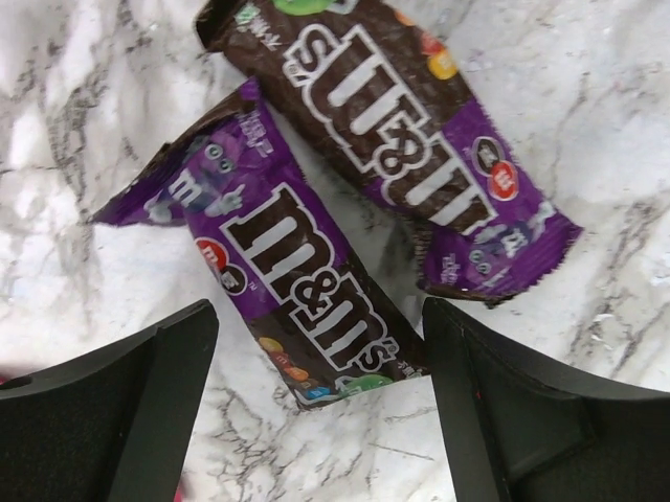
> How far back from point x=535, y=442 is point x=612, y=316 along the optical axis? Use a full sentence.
Relative to the camera, point x=612, y=316 is deeper than point x=535, y=442 by 95 mm.
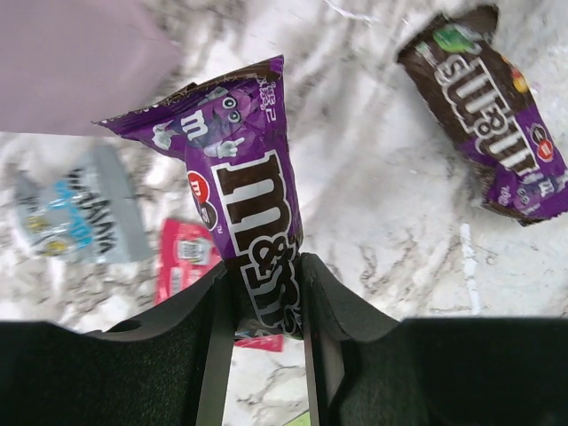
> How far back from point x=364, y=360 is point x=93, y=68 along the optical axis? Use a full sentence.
Relative to the camera, point x=93, y=68 is deeper than point x=364, y=360 by 135 mm.
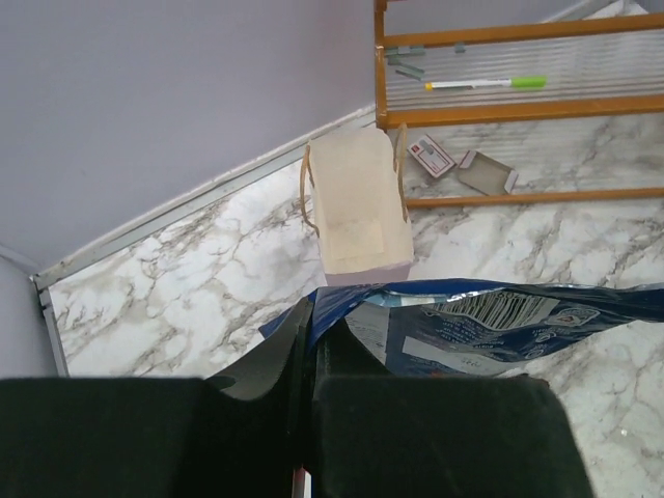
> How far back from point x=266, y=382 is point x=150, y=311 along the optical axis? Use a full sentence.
Relative to the camera, point x=150, y=311 is deeper than point x=266, y=382 by 526 mm.
